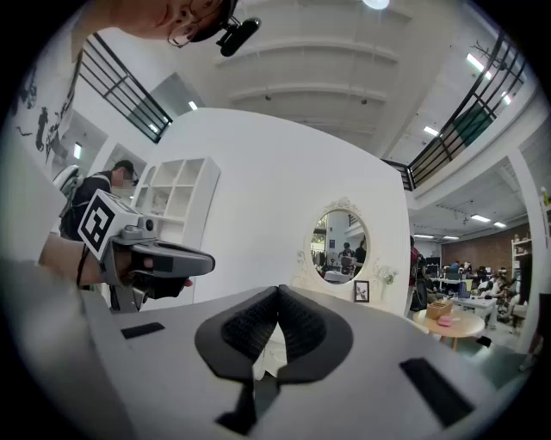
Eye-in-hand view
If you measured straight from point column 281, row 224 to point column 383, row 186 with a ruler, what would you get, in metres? approx. 1.074m
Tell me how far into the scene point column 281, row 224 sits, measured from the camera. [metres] approx. 1.124m
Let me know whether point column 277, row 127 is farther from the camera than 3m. nope
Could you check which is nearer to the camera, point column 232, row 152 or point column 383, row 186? point column 383, row 186
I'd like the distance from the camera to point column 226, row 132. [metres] approx. 1.577m
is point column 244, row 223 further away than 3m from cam nope
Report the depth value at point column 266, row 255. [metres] approx. 1.085m
